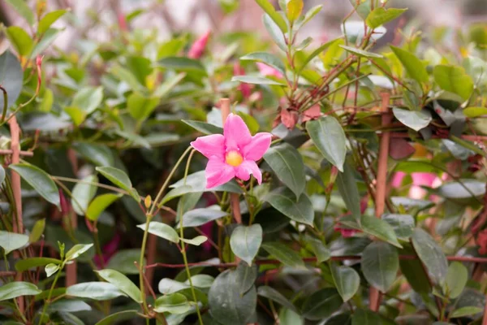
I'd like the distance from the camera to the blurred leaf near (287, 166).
That's 73.4 centimetres.
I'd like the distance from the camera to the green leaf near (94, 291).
That's 72.7 centimetres.
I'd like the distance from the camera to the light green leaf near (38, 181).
That's 75.6 centimetres.
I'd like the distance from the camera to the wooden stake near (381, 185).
That's 80.7 centimetres.
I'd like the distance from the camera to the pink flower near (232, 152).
That's 68.3 centimetres.
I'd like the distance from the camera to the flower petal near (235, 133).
That's 68.2 centimetres.
